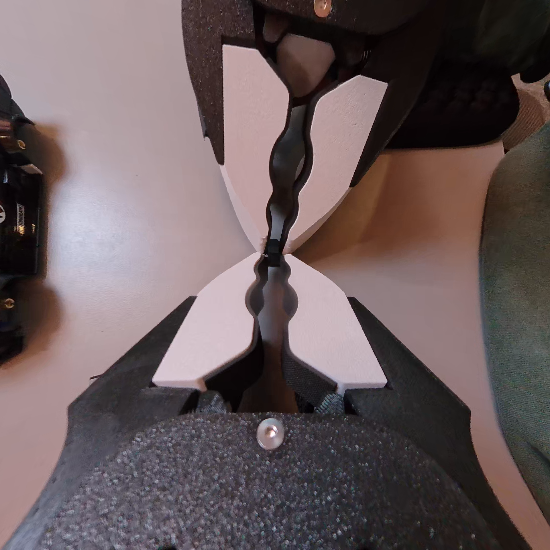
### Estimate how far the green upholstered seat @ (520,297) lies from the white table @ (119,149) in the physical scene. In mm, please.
290

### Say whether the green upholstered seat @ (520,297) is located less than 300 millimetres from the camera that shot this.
yes

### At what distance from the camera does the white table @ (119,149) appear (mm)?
159

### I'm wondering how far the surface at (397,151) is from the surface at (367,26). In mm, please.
133

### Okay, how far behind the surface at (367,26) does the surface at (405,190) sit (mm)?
105

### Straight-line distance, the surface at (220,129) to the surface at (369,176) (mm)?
129

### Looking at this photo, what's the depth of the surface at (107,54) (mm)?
174

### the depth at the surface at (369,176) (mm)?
182

